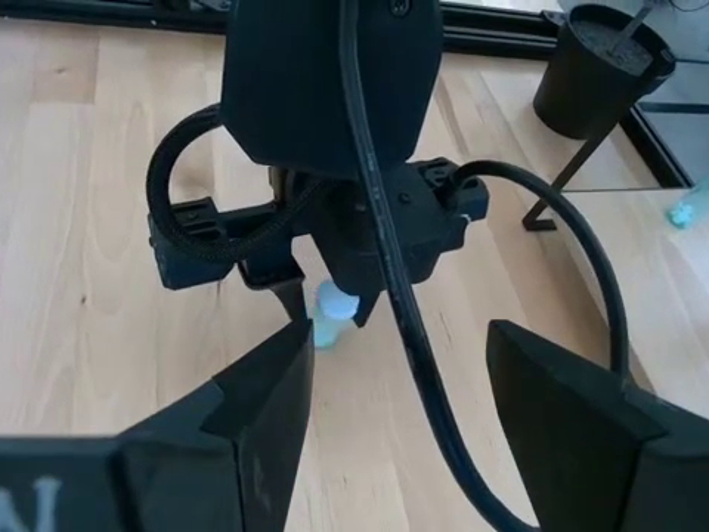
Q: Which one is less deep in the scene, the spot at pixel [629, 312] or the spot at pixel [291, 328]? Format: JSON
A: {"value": "spot at pixel [291, 328]"}
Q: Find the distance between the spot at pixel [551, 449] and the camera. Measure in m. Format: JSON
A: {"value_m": 0.079}
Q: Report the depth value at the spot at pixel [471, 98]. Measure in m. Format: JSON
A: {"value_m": 0.536}
